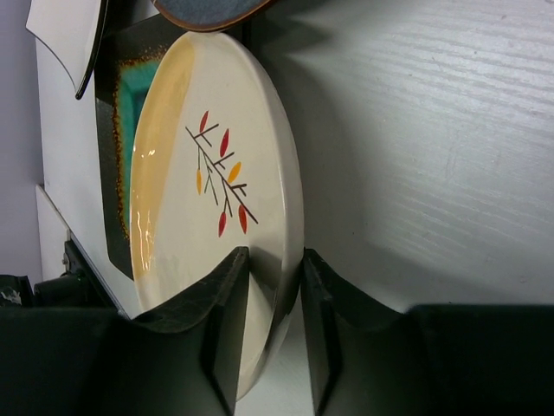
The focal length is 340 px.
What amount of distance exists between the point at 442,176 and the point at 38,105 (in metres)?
0.697

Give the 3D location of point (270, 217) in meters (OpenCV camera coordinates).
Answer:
(-0.002, 0.005, 0.149)

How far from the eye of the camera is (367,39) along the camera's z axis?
14.7 centimetres

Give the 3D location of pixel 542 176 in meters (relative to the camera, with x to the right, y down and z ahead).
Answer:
(0.088, -0.010, 0.111)

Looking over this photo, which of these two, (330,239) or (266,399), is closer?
(330,239)

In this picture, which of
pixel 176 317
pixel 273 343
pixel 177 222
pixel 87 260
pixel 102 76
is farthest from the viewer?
pixel 87 260

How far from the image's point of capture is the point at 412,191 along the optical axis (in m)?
0.142

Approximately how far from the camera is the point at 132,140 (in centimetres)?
29.8

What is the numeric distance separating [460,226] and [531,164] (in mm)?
32

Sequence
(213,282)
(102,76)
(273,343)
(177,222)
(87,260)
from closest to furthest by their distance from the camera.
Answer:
1. (213,282)
2. (273,343)
3. (177,222)
4. (102,76)
5. (87,260)

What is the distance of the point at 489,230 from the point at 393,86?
0.223 feet

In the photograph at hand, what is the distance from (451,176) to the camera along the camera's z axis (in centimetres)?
13.1

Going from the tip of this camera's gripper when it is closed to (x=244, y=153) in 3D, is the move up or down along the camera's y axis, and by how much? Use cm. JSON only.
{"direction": "up", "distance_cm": 4.6}

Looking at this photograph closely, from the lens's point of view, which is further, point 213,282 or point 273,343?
point 273,343

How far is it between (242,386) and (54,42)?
1.241 feet

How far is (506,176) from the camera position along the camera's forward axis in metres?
0.118

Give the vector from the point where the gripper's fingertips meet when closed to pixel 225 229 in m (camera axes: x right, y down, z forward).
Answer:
(-0.026, -0.009, 0.035)

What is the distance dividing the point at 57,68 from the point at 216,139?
41.4 cm

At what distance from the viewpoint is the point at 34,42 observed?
0.562 meters

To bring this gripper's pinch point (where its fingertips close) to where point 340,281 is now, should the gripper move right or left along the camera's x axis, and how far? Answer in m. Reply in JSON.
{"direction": "right", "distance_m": 0.020}

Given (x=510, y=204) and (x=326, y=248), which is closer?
(x=510, y=204)

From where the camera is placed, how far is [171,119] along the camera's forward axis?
0.734ft

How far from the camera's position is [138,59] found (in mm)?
257

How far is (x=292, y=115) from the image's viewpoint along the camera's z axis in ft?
0.601

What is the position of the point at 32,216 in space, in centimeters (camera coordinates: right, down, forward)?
(-48.7, 1.9, 68.0)

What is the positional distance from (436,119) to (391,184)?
0.104 feet

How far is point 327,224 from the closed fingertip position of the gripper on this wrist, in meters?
0.041
